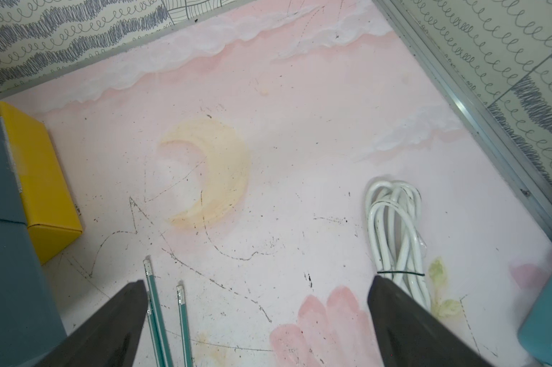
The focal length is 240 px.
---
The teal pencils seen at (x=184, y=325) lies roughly 22.4 centimetres from the fingertips.
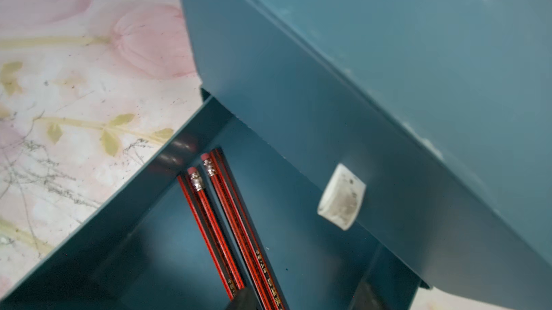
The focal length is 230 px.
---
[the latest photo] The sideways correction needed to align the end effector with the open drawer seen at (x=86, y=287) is 14.4 centimetres to the left.
